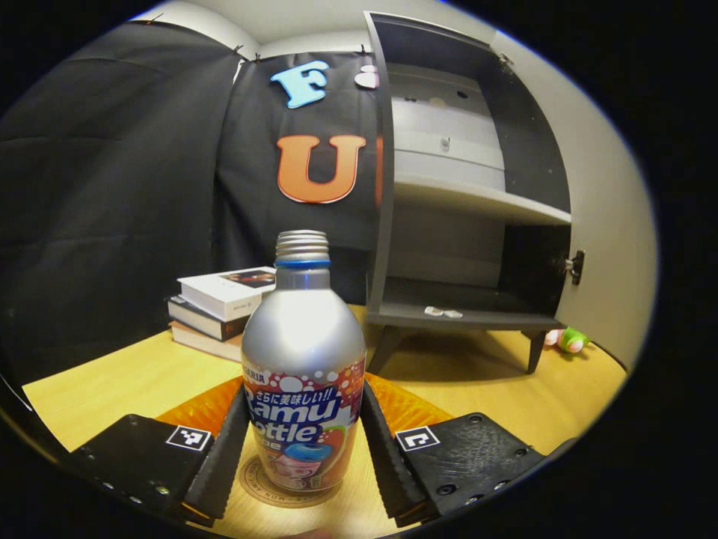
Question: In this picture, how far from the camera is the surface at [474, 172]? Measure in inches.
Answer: About 21.0 in

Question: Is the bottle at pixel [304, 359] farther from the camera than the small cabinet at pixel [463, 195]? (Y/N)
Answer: N

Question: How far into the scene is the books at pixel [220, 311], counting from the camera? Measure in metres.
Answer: About 0.313 m

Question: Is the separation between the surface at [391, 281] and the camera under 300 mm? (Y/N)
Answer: N

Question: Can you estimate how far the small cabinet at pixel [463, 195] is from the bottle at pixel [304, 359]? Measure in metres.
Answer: About 0.310 m

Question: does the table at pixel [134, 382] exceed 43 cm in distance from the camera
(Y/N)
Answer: N

